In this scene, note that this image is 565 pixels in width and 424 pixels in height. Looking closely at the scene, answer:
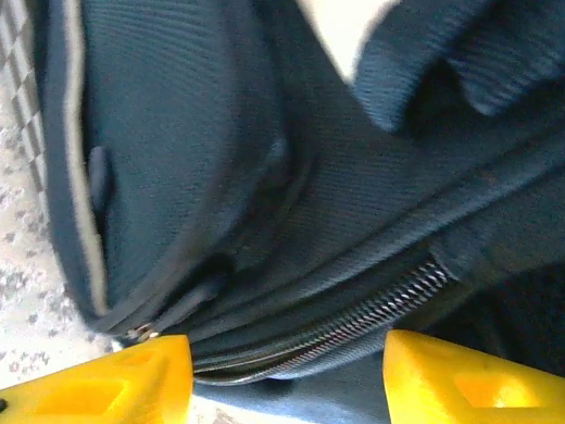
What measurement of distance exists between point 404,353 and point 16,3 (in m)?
0.491

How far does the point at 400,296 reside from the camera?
0.086m

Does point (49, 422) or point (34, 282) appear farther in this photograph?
point (34, 282)

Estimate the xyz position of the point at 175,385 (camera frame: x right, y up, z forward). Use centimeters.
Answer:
(-2.1, -3.4, 8.4)

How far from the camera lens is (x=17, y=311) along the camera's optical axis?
0.575 m

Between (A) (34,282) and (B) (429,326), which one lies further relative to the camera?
(A) (34,282)

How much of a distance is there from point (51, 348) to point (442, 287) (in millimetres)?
654

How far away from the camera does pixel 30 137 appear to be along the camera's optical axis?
19.33 inches

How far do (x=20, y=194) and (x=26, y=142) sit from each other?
0.094 meters

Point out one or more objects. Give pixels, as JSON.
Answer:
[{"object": "backpack", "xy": [186, 150]}]

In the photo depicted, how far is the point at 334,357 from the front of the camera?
3.99 inches

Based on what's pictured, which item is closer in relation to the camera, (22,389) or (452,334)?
(22,389)

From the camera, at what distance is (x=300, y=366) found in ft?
0.352

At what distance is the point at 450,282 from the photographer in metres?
0.081

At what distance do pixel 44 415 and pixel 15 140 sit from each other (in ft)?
2.020

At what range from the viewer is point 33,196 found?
58.2 centimetres

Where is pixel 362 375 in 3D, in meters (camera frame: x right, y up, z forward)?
(0.020, -0.042, 0.109)

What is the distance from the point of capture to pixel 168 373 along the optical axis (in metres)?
0.080
